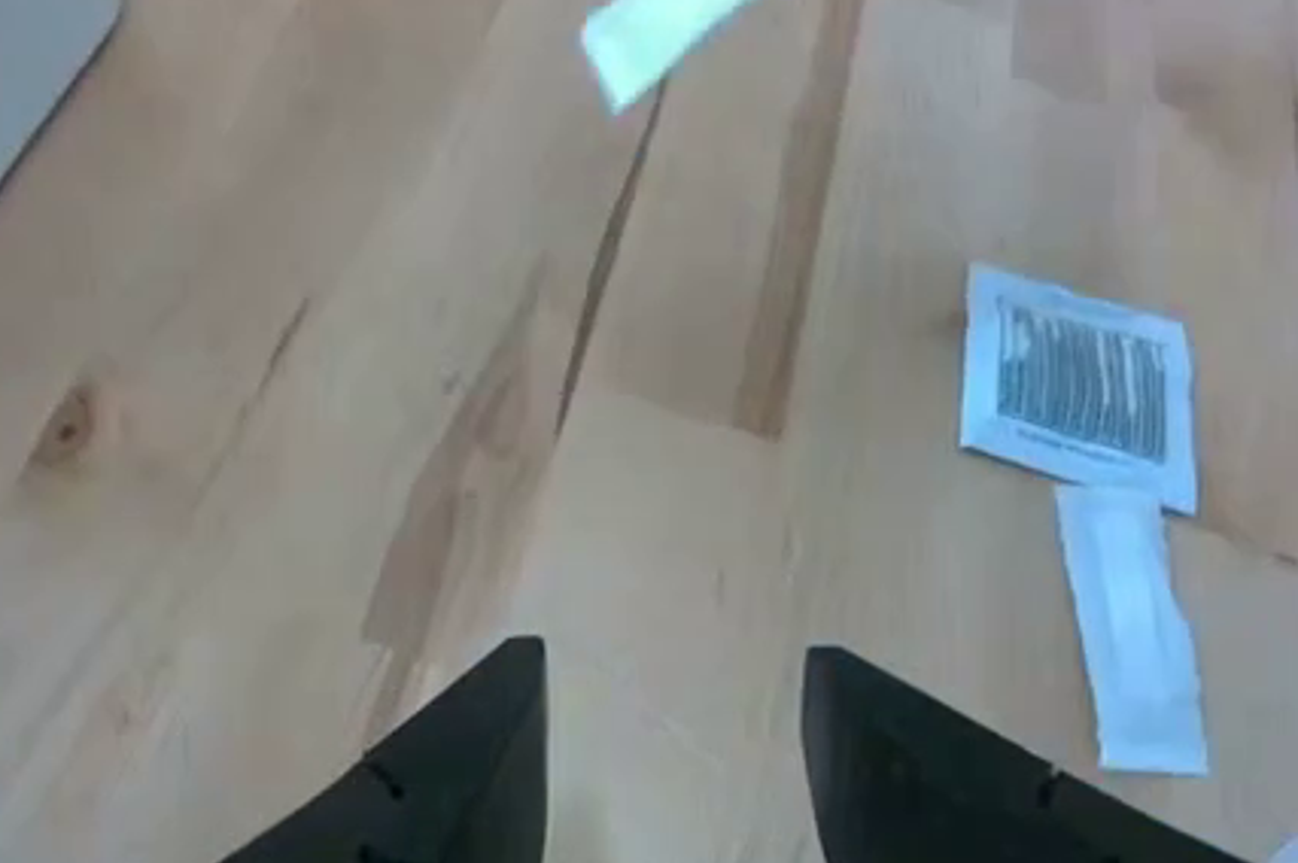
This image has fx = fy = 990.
> The narrow strip length?
[A] 0.112 m [B] 0.060 m
[B]
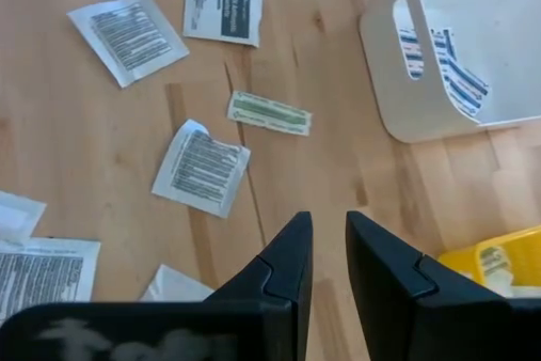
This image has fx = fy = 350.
> The narrow yellow-green strip length?
[A] 0.043 m [B] 0.030 m [C] 0.062 m [D] 0.089 m
[C]
